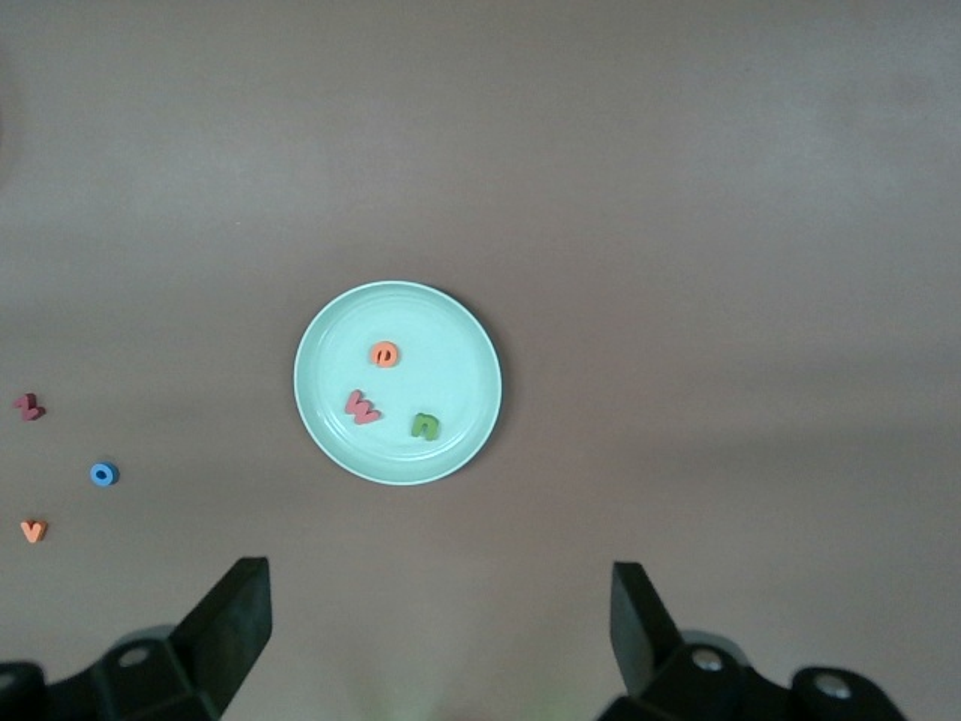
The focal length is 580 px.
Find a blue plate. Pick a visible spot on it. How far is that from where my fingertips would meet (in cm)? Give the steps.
Where the fingertips would meet: at (445, 574), depth ≈ 16.4 cm
Blue plate: at (436, 398), depth ≈ 56.6 cm
Forward = object depth − fingertip depth = 56.6 − 16.4 = 40.2 cm
Right of the fingertips ≈ -3.6 cm
Down from the fingertips ≈ -2.5 cm
Straight-line distance = √(forward² + right² + down²) = √(40.2² + (-3.6)² + (-2.5)²) = 40.4 cm
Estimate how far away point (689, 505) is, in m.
0.572
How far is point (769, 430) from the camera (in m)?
0.550
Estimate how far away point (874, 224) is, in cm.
50.6
